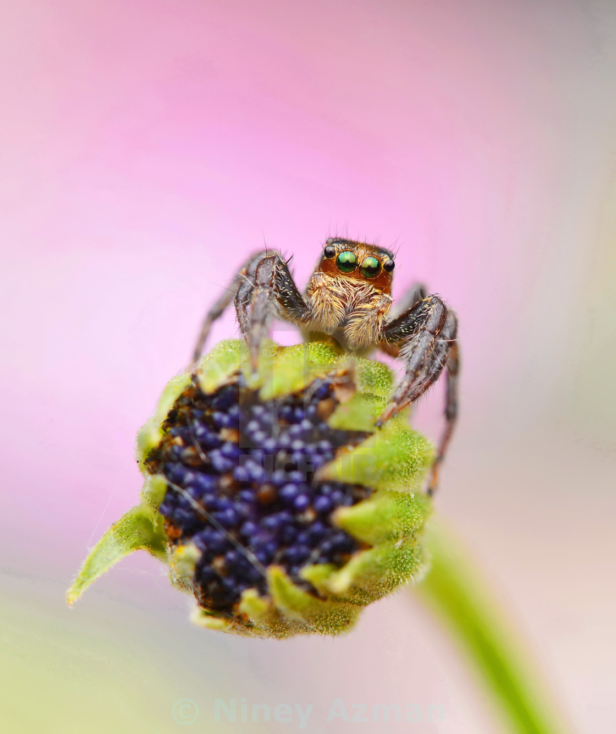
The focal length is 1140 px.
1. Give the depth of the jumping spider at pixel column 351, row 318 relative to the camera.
42 mm.
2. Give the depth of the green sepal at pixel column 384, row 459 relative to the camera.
35 mm.
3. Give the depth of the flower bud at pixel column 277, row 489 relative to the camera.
34 mm.
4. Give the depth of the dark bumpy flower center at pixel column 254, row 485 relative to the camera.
34 mm.
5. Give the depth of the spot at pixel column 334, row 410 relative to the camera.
35 mm.
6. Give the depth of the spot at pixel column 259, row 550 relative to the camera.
33 mm.
